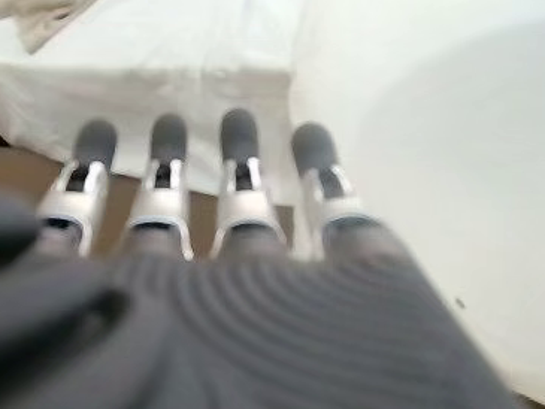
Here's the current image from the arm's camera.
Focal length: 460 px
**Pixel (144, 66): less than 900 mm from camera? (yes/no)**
yes

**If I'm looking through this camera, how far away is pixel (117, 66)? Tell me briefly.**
Somewhere near 394 mm.

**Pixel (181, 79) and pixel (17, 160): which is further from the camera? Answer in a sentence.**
That would be pixel (17, 160).

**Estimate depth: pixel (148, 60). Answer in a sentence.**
I'd estimate 389 mm.

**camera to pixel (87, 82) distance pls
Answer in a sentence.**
Pixel (87, 82) sits about 410 mm away.

